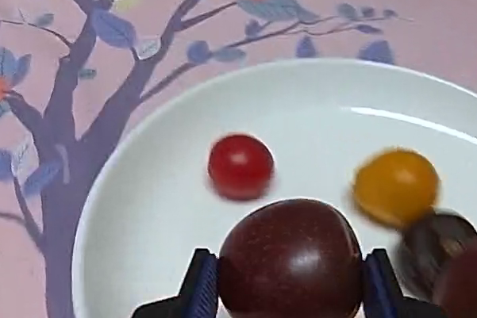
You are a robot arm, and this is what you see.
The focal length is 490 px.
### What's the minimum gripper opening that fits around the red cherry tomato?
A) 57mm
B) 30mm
B

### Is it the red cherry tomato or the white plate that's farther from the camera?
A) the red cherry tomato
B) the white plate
B

